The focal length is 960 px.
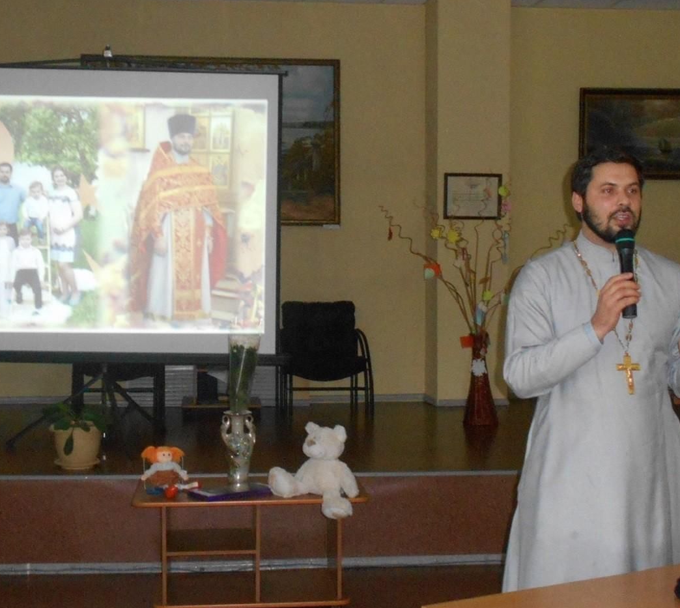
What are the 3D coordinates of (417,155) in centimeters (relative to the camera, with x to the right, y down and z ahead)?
(55, -106, 689)

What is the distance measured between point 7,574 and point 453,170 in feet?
13.2

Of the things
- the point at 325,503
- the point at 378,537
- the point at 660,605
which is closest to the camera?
the point at 660,605

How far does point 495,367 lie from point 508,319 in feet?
14.9

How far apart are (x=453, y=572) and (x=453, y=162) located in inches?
133

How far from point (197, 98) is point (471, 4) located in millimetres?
2880

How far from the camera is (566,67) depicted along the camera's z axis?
698cm

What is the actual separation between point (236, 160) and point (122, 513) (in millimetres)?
1642

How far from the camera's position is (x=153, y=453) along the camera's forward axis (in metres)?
3.50

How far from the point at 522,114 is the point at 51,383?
382 centimetres

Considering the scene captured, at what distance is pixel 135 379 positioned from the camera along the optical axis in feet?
19.8

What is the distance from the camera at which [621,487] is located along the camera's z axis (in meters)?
2.12

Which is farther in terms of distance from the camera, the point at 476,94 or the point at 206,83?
the point at 476,94

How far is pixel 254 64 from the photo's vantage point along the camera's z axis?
665cm

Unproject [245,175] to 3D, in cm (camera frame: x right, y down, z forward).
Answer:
(-43, -59, 439)

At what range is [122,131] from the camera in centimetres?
441

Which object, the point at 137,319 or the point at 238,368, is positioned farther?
the point at 137,319

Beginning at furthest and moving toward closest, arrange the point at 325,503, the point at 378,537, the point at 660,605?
the point at 378,537 > the point at 325,503 > the point at 660,605

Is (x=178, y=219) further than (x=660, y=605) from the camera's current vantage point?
Yes

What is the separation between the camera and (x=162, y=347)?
4.37 m

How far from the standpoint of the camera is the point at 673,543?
7.24 feet

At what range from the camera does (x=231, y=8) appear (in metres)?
6.63

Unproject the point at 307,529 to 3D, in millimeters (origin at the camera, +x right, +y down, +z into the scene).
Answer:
(-134, 934, 3981)
